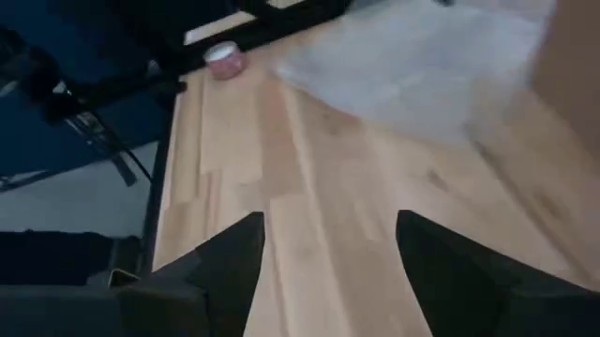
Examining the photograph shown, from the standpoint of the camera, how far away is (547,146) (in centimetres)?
28.5

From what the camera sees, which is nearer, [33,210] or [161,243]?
[161,243]

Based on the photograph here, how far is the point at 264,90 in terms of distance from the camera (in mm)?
466

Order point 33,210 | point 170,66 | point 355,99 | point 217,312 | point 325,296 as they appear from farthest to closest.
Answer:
1. point 33,210
2. point 170,66
3. point 355,99
4. point 325,296
5. point 217,312

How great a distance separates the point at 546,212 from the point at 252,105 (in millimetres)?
364

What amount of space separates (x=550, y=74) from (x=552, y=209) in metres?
0.145

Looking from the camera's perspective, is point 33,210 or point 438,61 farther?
point 33,210

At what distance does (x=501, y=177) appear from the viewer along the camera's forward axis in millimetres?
278

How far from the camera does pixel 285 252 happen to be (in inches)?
11.45

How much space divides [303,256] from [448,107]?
0.237 metres

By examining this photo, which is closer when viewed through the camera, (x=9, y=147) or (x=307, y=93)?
(x=307, y=93)

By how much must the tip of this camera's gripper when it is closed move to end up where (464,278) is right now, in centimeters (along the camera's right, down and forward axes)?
(2.7, 0.6, -4.0)

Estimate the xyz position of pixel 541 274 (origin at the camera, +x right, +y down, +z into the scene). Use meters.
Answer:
(0.050, 0.022, 0.063)

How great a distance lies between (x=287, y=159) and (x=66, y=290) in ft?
1.088

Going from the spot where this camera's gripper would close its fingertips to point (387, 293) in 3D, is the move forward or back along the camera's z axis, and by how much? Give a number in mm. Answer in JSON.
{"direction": "forward", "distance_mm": 134}

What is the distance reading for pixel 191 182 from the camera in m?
0.384

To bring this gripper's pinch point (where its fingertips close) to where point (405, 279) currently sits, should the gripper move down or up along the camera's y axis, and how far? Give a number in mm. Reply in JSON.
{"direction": "down", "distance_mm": 71}

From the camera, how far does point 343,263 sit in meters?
0.268

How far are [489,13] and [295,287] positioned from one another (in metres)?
0.465

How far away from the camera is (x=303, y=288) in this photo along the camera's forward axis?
265mm

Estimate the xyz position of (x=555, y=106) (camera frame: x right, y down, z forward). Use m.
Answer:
(0.253, -0.063, 0.298)

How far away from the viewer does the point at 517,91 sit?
1.099 feet

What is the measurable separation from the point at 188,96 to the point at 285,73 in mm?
172

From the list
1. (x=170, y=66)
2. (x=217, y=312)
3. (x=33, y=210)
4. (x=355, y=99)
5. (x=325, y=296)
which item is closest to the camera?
(x=217, y=312)

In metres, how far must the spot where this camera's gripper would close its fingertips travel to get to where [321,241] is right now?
0.185

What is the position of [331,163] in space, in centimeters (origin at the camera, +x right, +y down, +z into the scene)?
(3.5, -0.8, 34.4)

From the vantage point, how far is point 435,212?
0.275m
